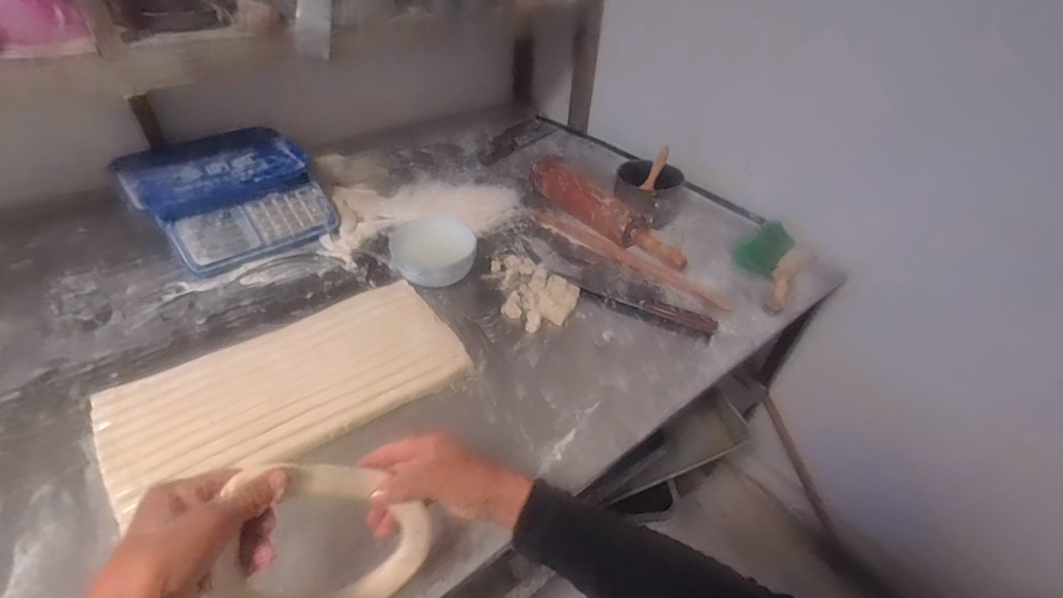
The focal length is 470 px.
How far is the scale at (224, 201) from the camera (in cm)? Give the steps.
Endpoints: (133, 208), (304, 151)
Real size ≈ 35.1 cm
Size in pixels = √((304 − 133)² + (208 − 151)²) = 180 px
Distance = focal length × real size / size in pixels = 470 × 35.1 / 180 = 91.7 cm
